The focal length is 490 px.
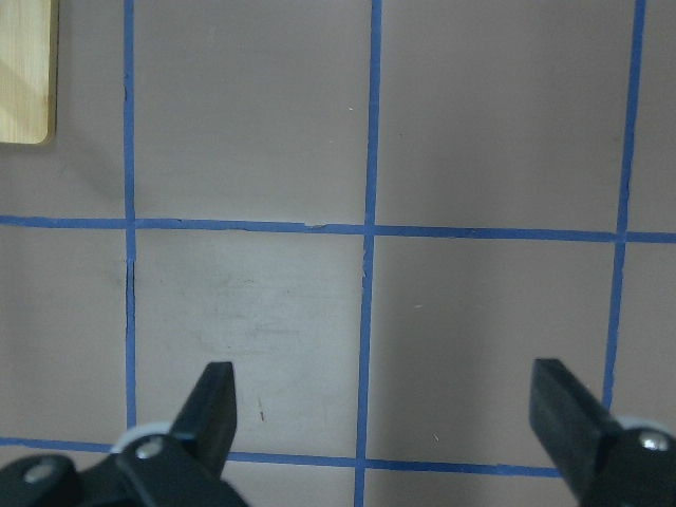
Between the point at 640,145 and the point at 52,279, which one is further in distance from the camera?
the point at 52,279

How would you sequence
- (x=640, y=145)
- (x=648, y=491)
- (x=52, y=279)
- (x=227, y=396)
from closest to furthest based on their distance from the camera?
1. (x=648, y=491)
2. (x=227, y=396)
3. (x=640, y=145)
4. (x=52, y=279)

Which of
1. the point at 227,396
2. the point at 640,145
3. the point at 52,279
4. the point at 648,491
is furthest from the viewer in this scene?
the point at 52,279

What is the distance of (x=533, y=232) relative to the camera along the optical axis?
471mm

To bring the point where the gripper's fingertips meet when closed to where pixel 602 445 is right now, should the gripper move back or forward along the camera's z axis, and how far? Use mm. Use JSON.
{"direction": "back", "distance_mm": 53}

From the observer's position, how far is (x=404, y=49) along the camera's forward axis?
46.2 centimetres

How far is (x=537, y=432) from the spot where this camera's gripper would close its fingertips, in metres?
0.048

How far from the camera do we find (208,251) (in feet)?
1.606

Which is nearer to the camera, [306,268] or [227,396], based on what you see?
[227,396]

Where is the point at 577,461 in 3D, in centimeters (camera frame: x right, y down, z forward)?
(5.3, 4.8, 11.4)

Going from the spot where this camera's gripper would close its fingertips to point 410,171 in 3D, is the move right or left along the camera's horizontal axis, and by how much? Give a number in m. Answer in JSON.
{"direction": "right", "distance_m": 0.049}

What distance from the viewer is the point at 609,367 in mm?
478

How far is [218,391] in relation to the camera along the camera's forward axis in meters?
0.127

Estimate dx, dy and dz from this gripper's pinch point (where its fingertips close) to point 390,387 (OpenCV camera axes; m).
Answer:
(0.032, 0.096, 0.332)

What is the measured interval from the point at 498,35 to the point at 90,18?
1.276ft

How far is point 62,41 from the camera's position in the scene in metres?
0.479

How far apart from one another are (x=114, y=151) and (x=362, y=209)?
0.251 meters

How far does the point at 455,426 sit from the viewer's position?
0.491 m

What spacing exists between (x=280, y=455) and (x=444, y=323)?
0.703 feet

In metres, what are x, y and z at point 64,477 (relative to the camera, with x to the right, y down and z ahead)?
(-0.053, 0.043, 0.093)

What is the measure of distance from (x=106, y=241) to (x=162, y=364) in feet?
0.448

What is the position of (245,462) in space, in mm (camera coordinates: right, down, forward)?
(-104, 216, 506)

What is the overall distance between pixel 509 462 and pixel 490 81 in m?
0.370

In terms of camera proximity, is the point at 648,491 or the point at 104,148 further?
the point at 104,148

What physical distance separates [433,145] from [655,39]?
0.222 metres

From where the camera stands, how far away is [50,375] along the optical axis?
510 mm

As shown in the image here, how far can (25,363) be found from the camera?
510mm
